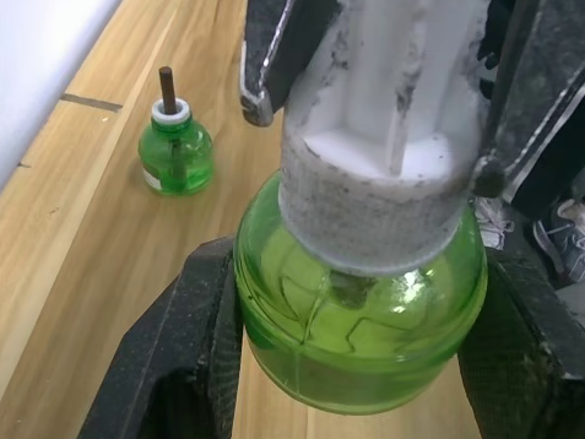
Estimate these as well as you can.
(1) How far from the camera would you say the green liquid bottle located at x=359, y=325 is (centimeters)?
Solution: 7.0
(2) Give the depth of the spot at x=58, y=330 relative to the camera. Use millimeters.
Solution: 233
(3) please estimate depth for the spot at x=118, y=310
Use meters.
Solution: 0.241
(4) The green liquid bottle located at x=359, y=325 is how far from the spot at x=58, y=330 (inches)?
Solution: 8.2
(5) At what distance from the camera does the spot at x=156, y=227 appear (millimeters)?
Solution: 276
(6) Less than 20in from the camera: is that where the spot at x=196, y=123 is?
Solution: Yes
